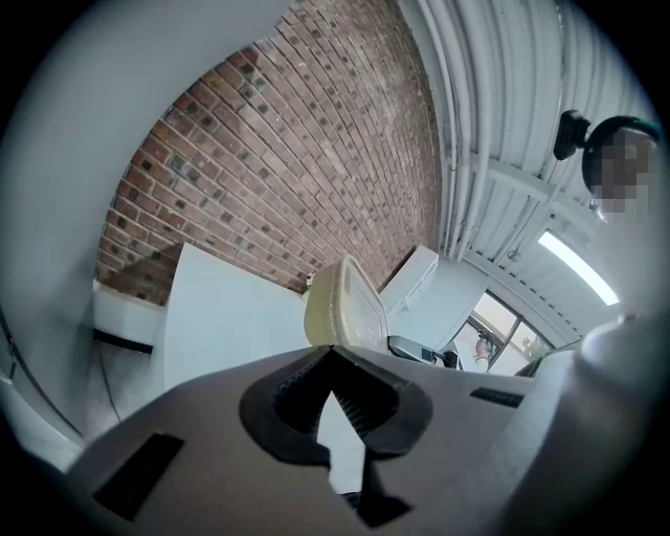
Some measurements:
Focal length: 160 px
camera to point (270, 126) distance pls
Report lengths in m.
Approximately 0.45 metres
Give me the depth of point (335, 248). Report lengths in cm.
Approximately 103 centimetres
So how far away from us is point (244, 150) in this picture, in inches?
Approximately 18 inches
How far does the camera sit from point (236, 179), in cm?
Approximately 49 centimetres
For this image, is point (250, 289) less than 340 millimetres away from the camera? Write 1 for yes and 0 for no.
0
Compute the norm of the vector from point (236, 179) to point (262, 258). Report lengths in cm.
Approximately 38 centimetres
